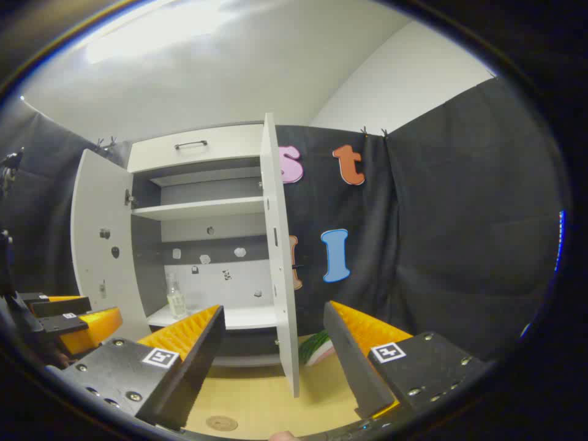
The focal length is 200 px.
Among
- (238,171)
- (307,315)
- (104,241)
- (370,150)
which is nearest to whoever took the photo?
(104,241)

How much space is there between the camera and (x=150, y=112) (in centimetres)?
155.4

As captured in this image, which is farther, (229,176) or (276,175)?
(229,176)

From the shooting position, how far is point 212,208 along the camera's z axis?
636 millimetres

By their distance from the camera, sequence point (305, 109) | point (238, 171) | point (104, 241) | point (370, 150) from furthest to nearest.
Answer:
point (305, 109), point (370, 150), point (238, 171), point (104, 241)

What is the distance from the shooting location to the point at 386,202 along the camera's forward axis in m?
1.107

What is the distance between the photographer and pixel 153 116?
164.6 centimetres

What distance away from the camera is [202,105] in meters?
1.812

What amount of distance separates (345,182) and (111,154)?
55.05 inches

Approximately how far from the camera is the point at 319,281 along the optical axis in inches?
38.66

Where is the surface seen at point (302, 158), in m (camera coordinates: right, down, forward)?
(0.056, -0.389, 1.038)

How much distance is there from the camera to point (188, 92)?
4.997ft

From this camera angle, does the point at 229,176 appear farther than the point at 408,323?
No

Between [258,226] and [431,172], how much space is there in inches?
39.77

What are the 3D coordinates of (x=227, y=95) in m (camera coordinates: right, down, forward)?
(-0.724, -1.687, 1.789)

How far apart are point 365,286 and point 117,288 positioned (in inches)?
45.94

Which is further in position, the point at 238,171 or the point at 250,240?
the point at 250,240

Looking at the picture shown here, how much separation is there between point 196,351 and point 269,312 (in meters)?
0.717

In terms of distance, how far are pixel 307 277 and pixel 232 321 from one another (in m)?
0.476

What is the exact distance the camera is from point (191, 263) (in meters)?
0.771

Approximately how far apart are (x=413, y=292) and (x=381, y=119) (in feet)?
4.795

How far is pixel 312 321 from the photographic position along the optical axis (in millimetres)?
958

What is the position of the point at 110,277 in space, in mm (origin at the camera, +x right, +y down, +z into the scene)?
(-489, 175, 336)
